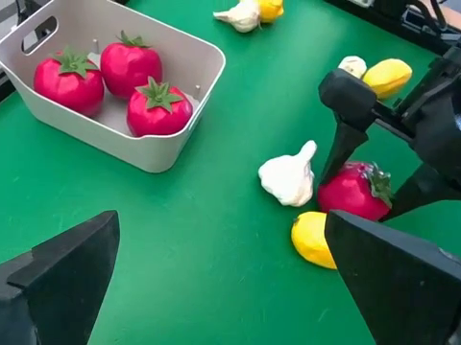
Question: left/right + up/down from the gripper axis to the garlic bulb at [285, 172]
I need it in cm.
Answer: Right by 8.5 centimeters / down by 5.3 centimeters

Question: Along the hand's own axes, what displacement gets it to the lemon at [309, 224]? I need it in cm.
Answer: Right by 10.2 centimeters / down by 9.2 centimeters / forward by 17.1 centimeters

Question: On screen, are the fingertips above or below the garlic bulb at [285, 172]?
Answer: Below

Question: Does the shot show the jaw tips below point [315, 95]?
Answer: Yes

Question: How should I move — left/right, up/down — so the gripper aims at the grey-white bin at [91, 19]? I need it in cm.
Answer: Left by 13.1 centimeters / up by 10.4 centimeters

